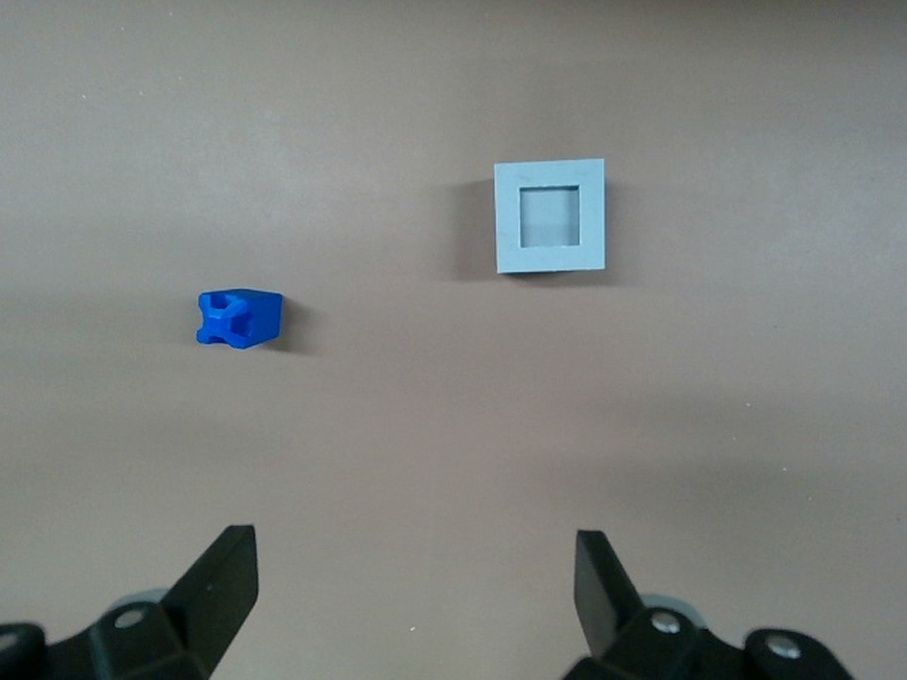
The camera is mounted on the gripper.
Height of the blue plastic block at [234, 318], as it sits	88 millimeters.
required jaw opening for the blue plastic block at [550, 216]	89 millimeters.
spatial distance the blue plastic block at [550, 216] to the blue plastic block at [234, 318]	285 millimeters.
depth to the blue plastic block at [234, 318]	471 millimeters.
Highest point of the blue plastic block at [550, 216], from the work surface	80 millimeters.
